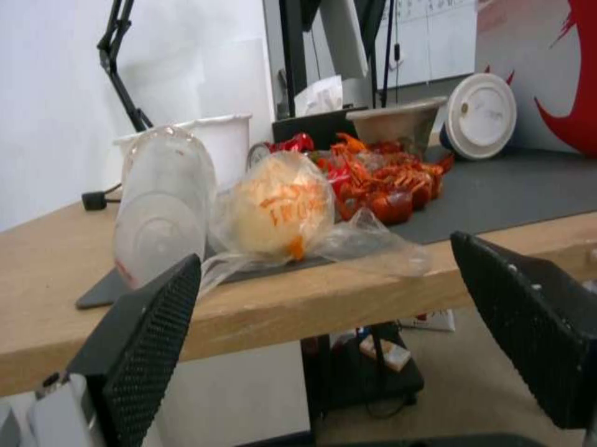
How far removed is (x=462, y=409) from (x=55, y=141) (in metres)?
1.408

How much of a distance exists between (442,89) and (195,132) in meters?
2.947

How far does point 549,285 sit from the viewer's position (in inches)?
3.16

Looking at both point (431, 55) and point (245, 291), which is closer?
point (245, 291)

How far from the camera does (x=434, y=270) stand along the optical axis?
0.189m

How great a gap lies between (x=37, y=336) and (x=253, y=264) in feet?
0.461

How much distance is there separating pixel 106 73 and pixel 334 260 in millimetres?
814

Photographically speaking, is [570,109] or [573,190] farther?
[570,109]

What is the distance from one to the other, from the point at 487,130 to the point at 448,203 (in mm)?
190

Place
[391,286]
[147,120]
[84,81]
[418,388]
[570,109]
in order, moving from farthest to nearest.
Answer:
[418,388] → [84,81] → [147,120] → [570,109] → [391,286]

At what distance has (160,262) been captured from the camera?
0.660 ft

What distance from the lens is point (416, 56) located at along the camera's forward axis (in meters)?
2.491

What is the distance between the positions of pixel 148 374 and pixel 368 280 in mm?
140

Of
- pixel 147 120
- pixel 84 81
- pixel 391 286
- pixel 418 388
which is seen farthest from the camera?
pixel 418 388

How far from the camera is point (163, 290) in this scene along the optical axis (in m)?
0.091

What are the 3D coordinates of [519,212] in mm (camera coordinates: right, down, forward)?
(176, -11, 242)

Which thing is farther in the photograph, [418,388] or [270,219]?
[418,388]

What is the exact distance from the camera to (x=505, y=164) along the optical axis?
14.97 inches

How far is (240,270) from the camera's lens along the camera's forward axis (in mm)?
220

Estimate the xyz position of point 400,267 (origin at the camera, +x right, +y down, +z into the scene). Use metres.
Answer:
(0.063, 0.018, 0.189)

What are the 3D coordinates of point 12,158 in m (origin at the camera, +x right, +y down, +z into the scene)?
(-0.754, -0.144, 0.785)

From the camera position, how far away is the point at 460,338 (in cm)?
138.0

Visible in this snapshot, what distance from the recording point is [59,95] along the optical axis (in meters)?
0.762
